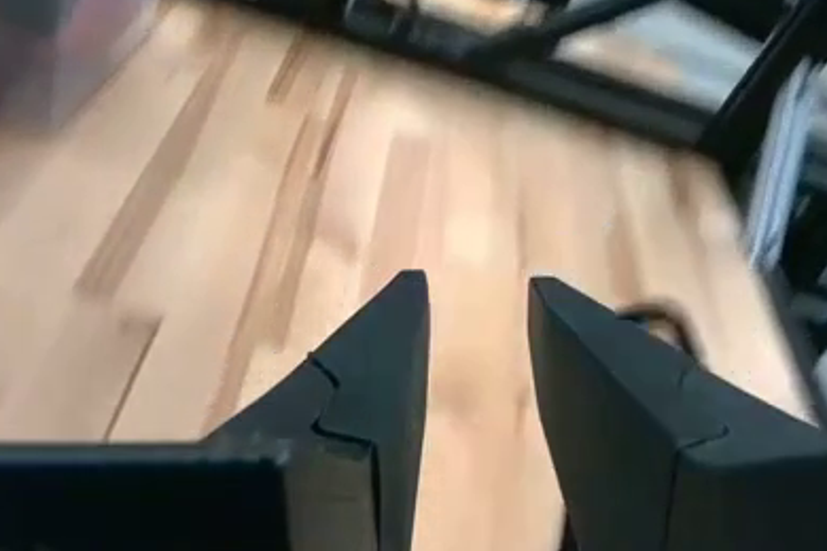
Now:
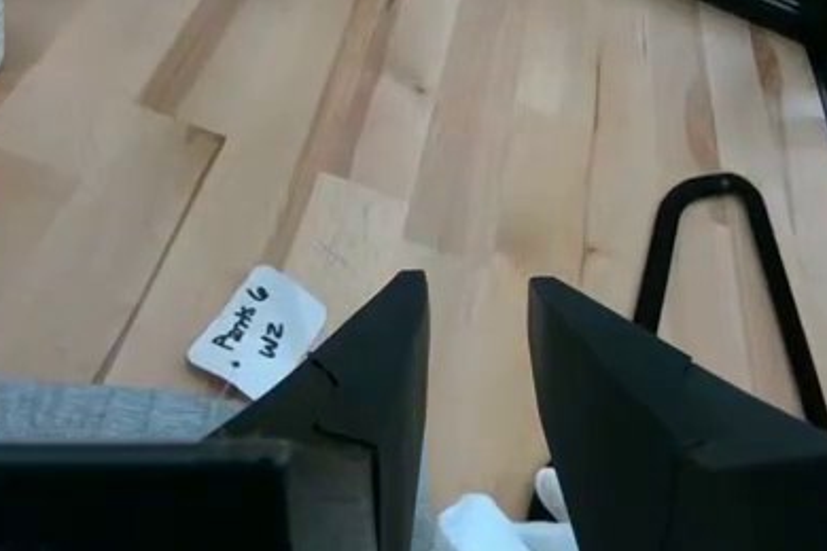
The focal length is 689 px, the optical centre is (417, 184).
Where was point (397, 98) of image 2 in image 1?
[330, 262]
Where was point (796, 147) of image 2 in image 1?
[716, 268]
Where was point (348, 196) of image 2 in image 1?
[284, 369]
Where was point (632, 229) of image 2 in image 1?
hidden
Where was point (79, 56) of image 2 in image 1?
[14, 252]
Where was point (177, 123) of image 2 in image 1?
[111, 314]
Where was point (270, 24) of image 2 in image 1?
[203, 201]
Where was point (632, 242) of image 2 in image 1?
hidden
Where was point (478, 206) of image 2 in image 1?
hidden
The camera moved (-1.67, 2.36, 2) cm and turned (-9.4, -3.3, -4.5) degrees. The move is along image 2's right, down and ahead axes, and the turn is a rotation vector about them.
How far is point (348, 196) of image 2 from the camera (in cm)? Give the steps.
Same point in image 1: (284, 369)
Lens distortion: small
Without the rotation = (284, 369) rotated by (9.4, 3.3, 4.5) degrees = (319, 242)
Parallax in y = 242 - 196 = 46 px
Pixels from centre = 242 - 184 = 58 px
Depth = (focal length * move down - pixels from centre * move ahead) / parallax = (689 * 2.36 - 58 * 2) / 46 = (1626.04 - 116) / 46 = 1510.04 / 46 = 32.8 cm
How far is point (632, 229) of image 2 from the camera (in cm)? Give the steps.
Same point in image 1: hidden, so can't triangulate
Estimated depth ≈ 36.8 cm
